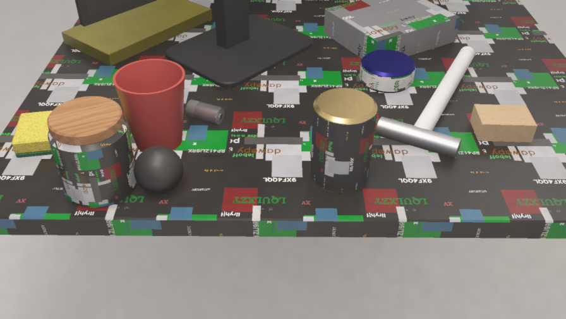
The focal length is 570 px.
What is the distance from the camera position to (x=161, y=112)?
0.715 metres

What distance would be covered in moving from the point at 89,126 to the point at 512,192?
50.7 centimetres

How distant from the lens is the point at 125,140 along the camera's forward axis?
65.5 centimetres

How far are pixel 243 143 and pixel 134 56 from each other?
31.6 centimetres

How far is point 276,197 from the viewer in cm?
69.8

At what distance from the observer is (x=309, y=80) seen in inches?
36.18

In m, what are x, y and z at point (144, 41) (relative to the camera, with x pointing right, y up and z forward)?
(-0.237, 0.202, 0.985)

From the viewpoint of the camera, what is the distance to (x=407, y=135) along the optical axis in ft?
2.519

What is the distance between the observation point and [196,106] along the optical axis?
81.1cm

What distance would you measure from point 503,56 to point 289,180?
49.8 cm

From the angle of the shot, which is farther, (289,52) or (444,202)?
(289,52)

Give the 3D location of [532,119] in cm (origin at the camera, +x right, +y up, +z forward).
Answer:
(33.9, 5.4, 78.2)

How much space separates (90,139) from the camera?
24.38 inches

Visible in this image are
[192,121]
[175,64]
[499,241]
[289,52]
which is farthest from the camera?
[499,241]

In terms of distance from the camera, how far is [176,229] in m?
0.677

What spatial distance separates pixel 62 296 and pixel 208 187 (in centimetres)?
80.2

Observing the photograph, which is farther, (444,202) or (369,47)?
(369,47)
